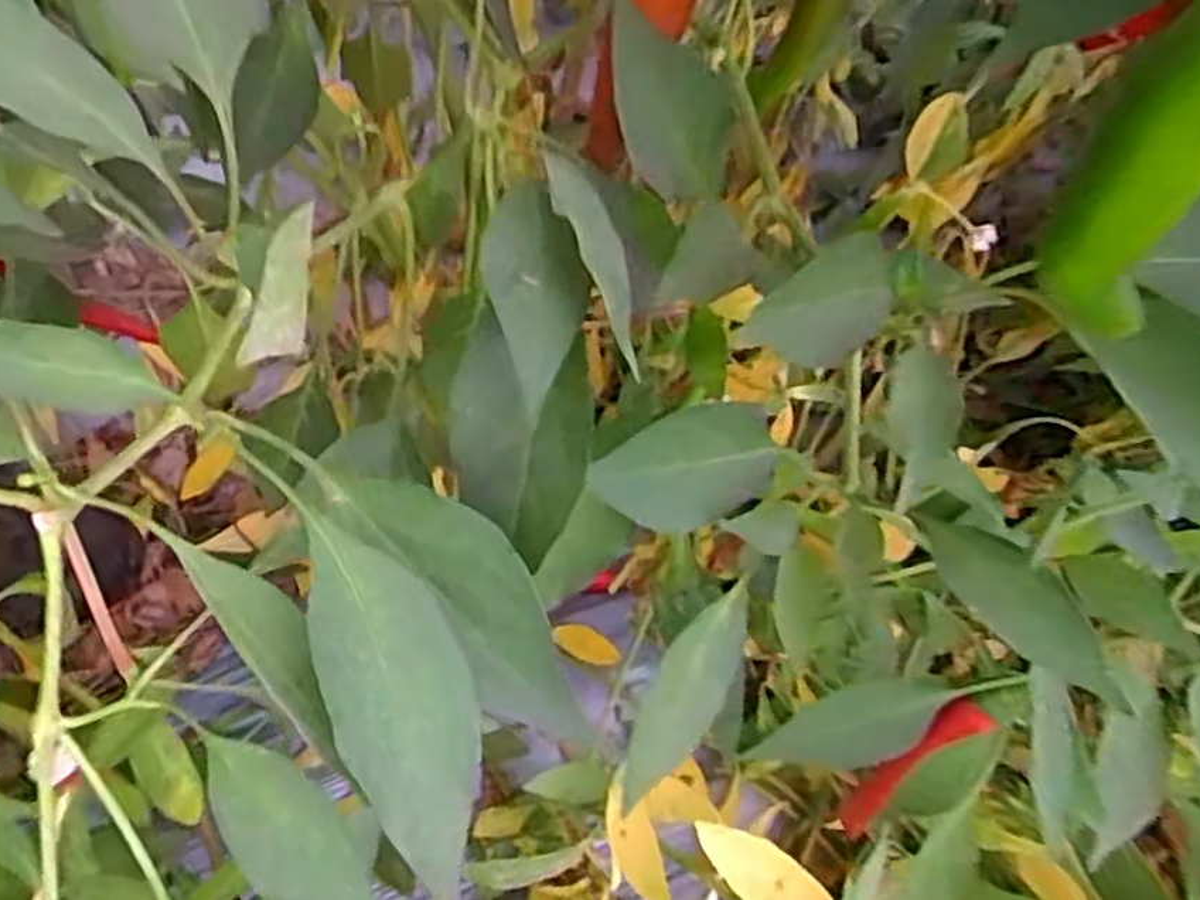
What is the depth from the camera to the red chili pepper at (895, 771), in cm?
31.1
